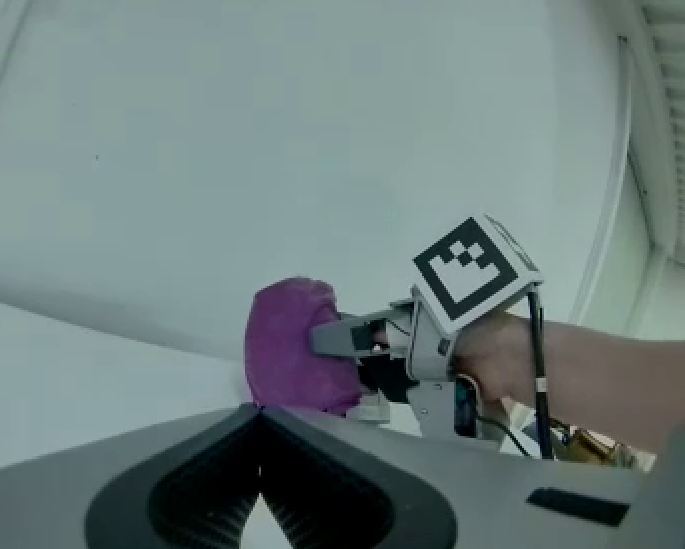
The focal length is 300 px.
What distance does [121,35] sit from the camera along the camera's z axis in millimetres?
253

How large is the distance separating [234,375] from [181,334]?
132 mm

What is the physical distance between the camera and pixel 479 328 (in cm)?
23.1

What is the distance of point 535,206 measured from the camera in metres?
0.87

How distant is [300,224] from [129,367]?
12.40 inches

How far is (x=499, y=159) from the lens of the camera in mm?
709

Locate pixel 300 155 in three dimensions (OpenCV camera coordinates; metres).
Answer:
(-0.058, -0.178, 0.435)

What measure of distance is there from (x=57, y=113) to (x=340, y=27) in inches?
17.17

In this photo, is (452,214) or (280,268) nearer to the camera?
(280,268)

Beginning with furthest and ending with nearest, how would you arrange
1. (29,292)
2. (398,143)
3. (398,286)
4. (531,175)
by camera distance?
1. (531,175)
2. (398,286)
3. (398,143)
4. (29,292)

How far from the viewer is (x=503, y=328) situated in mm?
231

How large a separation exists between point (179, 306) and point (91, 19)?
423 millimetres

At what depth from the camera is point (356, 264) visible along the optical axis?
54.8 centimetres

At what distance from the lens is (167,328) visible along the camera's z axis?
0.39 metres

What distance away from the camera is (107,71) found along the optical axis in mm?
258

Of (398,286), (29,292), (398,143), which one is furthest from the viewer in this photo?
(398,286)

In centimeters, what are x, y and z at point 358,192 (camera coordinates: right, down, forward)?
(3.0, -13.7, 50.9)

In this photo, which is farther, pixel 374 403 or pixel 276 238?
pixel 276 238

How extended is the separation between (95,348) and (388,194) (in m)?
0.51

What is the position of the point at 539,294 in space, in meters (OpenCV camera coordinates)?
(0.150, 0.015, 0.225)

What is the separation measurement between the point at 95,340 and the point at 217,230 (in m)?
0.22

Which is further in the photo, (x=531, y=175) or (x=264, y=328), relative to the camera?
(x=531, y=175)

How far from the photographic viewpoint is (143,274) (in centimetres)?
35.4
